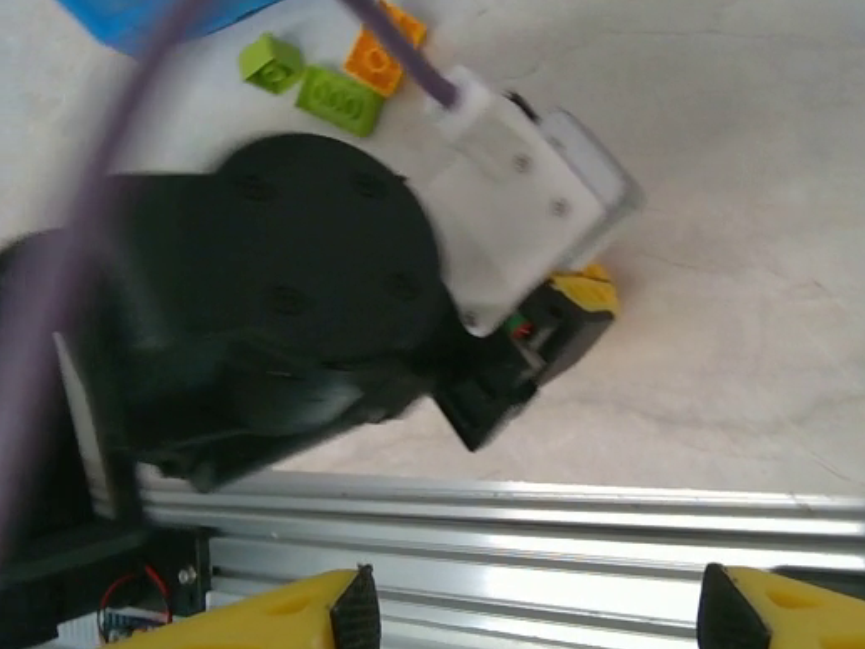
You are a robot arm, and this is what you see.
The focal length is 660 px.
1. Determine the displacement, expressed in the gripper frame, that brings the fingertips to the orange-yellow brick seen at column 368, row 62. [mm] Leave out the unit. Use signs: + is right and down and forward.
[-98, -56, 363]
